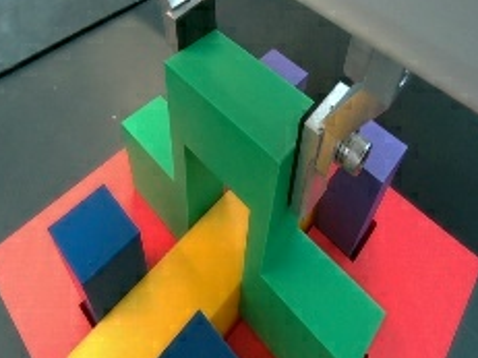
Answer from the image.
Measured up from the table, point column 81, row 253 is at 108 mm.
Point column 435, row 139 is 50 mm above the table.
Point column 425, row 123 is 55 mm above the table.
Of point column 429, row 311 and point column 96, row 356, point column 96, row 356 is higher.
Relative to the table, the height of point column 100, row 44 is 0 mm.
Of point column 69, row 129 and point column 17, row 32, point column 69, row 129 is lower.
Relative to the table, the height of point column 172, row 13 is 164 mm.
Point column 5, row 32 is 23 mm above the table.
